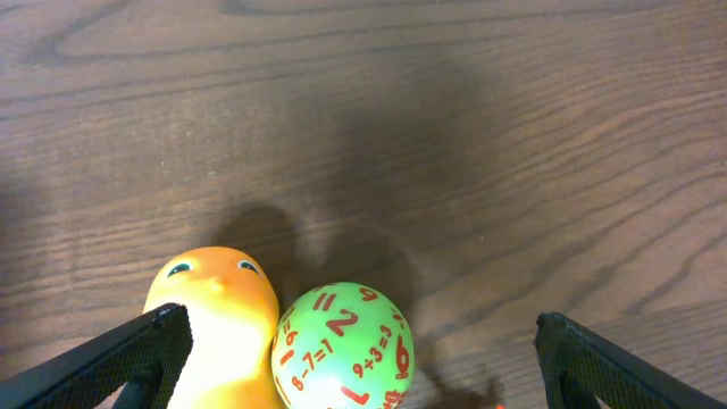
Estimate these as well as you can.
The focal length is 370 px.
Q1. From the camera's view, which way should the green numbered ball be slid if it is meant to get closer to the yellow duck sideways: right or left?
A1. Left

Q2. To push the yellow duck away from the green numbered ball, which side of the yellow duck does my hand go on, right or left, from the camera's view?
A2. Right

